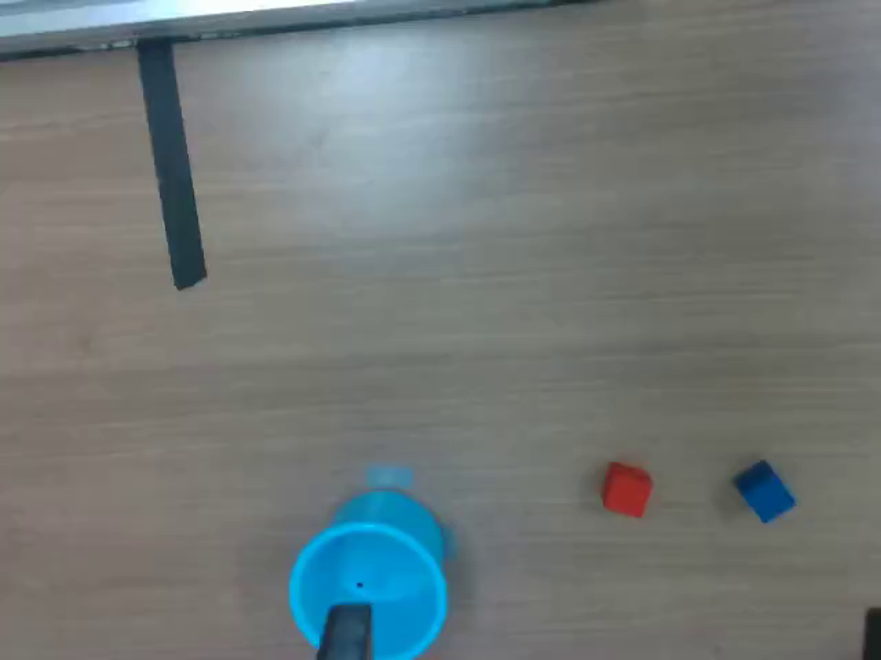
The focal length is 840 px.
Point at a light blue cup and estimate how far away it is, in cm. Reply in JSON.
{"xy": [370, 589], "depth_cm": 59.9}
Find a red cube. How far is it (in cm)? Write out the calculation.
Location: (628, 490)
Opposite edges: (619, 514), (633, 466)
Apparent span = √((633 - 619)² + (514 - 466)²) = 50 px
Actual span ≈ 3.3 cm
Depth = focal length × actual span / apparent span = 840 × 3.3 / 50 = 55.4 cm
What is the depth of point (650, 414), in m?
0.563
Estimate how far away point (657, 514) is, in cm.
57.8
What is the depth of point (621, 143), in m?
0.528
